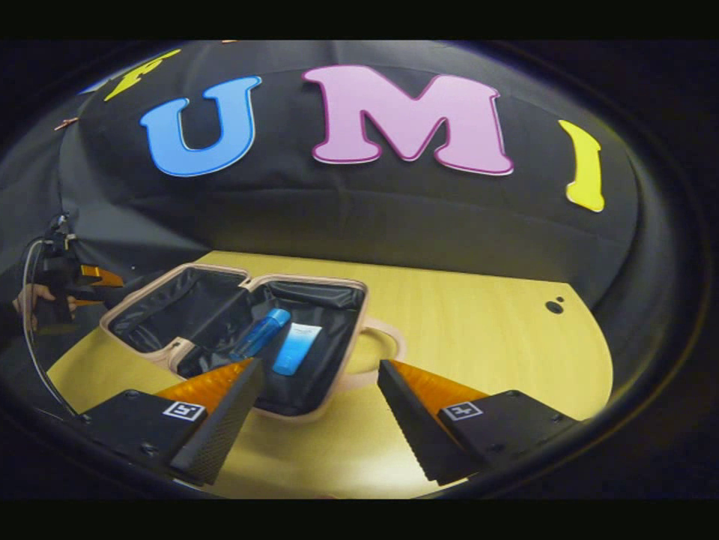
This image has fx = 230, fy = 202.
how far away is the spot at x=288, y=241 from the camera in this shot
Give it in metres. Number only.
0.548
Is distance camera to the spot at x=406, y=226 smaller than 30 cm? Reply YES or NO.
NO
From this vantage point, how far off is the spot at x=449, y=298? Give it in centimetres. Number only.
45.6
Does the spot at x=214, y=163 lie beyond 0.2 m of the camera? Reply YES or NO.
YES
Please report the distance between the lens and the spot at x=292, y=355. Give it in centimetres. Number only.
31.5
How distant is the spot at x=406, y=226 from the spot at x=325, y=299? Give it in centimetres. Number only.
24.5
